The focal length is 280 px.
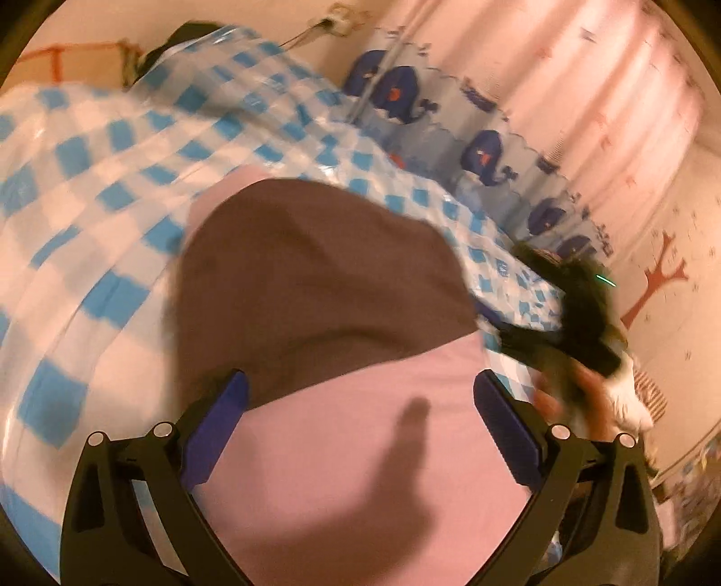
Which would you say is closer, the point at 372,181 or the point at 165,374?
the point at 165,374

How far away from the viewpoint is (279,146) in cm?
52.1

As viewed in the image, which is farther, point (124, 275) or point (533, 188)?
point (533, 188)

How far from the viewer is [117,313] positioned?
0.166 meters

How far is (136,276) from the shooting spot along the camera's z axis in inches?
7.87

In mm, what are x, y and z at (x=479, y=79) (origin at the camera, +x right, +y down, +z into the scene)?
(458, -801, 735)

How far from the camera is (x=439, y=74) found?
0.759m

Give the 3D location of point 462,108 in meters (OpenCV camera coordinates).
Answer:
(0.395, -0.695, 0.828)

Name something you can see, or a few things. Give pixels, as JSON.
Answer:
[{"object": "red tree sticker", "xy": [653, 280]}, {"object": "wall socket", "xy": [338, 17]}, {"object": "pink garment", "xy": [360, 473]}, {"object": "pale pink curtain", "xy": [608, 90]}]

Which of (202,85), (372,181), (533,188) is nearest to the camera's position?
(202,85)

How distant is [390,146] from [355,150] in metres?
0.343

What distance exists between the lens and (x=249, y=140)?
0.481 metres

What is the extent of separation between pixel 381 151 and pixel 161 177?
60.8 cm

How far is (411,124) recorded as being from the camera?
88.7cm

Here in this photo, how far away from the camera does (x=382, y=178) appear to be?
69.8 cm

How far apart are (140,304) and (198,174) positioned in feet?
0.905

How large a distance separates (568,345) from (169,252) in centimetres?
42.0

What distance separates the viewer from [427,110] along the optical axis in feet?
2.730
